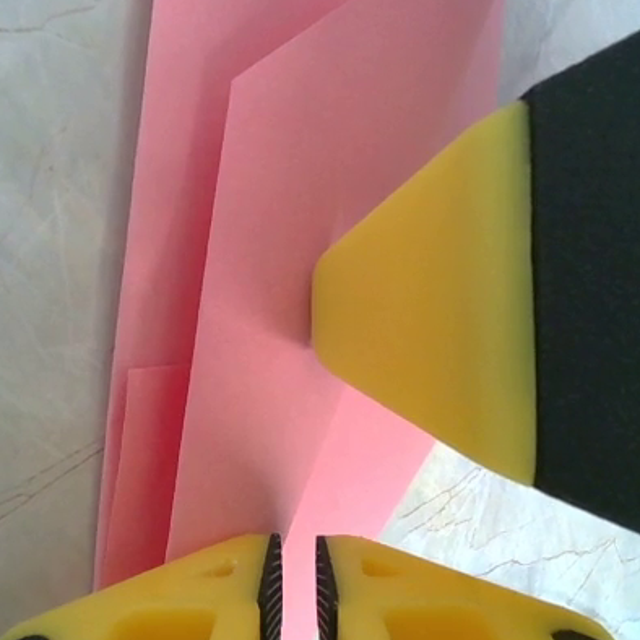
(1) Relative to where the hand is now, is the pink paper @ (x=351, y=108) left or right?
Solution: I'm going with right.
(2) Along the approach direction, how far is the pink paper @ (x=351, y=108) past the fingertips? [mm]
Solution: 54 millimetres forward.
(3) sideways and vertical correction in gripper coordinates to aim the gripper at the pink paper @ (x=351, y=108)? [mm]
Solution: Shift 10 millimetres right and 57 millimetres up.
